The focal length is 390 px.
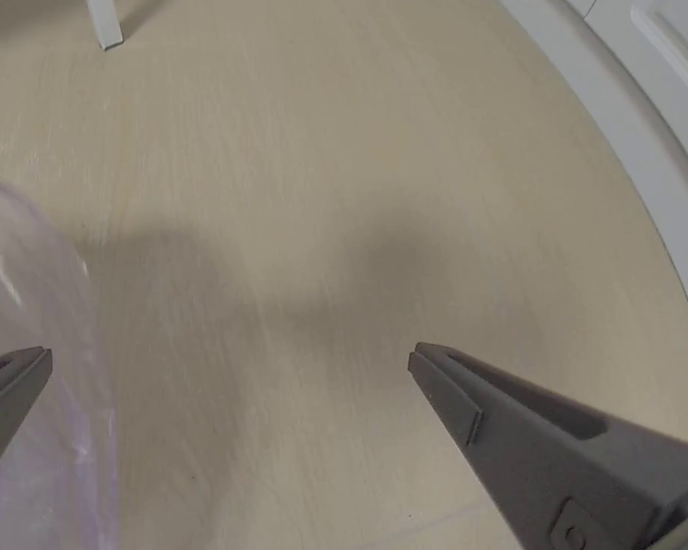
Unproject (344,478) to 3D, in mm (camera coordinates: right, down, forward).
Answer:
(6, 139, 270)

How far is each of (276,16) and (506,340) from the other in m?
0.421

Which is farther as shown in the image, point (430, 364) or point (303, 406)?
point (303, 406)

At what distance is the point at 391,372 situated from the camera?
0.985 ft

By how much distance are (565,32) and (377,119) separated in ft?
1.024

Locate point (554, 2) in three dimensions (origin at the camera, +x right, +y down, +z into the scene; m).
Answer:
(0.307, -0.328, 0.429)

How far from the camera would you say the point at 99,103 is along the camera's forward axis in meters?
0.302

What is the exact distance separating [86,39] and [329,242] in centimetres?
36.1

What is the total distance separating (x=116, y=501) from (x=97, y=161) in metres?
0.271

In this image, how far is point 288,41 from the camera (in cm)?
38.5

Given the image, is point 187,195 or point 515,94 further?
point 515,94

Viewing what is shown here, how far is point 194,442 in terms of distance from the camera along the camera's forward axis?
0.250 metres

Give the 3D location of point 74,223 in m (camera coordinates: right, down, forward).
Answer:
(-0.214, -0.032, 0.264)

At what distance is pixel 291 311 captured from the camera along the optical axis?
0.965 feet

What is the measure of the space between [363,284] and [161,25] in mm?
364

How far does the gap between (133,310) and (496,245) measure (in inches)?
12.10

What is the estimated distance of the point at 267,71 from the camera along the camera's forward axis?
1.192 feet

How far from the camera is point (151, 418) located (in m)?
0.246

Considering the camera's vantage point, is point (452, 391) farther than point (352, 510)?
No

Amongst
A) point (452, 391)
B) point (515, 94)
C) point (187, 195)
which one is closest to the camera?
point (452, 391)

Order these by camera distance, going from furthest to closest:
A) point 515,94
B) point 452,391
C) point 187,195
point 515,94
point 187,195
point 452,391

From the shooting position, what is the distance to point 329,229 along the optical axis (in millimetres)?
323

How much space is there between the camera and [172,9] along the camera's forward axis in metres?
0.365
